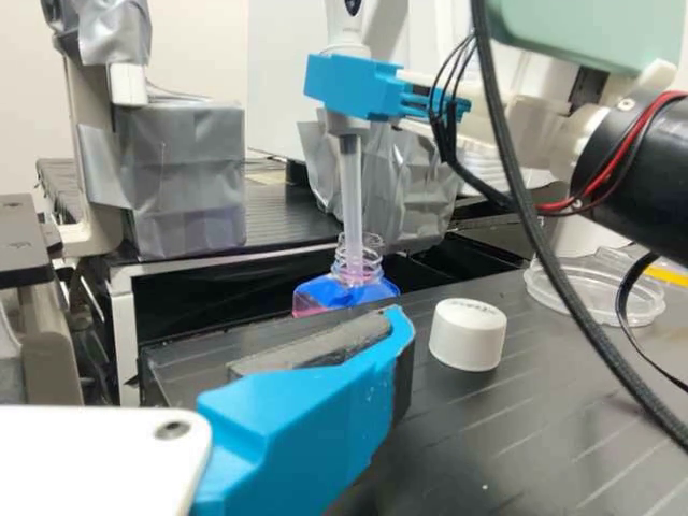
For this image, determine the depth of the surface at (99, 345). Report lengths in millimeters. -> 400 millimeters or so.
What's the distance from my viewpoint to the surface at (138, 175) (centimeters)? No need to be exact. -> 33 centimeters or so.
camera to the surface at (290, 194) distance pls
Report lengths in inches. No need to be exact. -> 25 inches or so.
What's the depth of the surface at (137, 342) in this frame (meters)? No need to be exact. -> It's 0.38 meters away.
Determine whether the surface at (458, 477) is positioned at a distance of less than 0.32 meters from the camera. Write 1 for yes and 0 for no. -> 1
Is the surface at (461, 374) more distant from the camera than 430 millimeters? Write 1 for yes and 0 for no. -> 0
